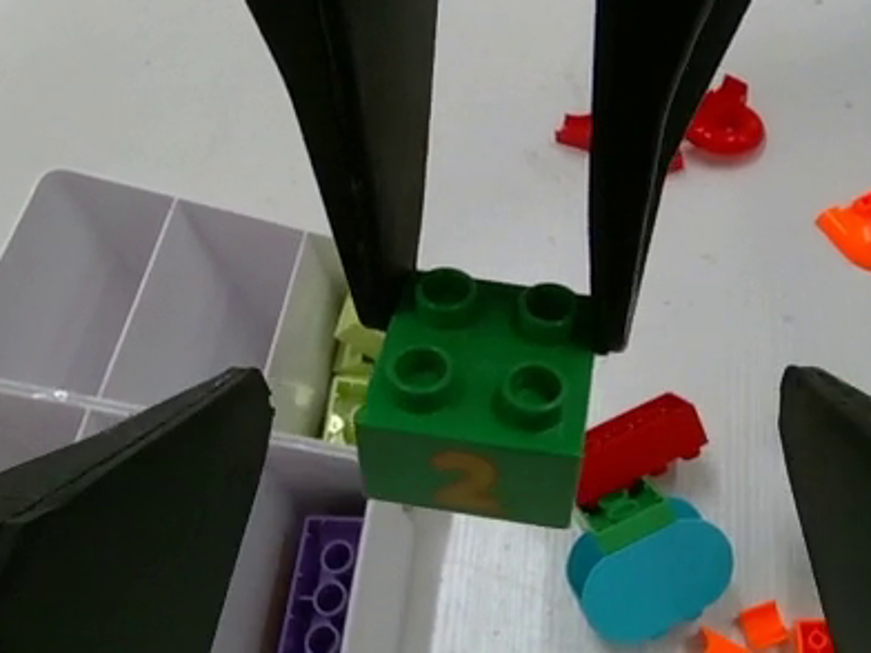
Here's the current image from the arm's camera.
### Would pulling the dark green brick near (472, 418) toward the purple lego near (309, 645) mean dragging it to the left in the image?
Yes.

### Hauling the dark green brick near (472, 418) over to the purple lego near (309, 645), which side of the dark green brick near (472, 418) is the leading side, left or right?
Left.

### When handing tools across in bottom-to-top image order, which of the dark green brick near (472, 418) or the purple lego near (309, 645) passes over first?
The purple lego.

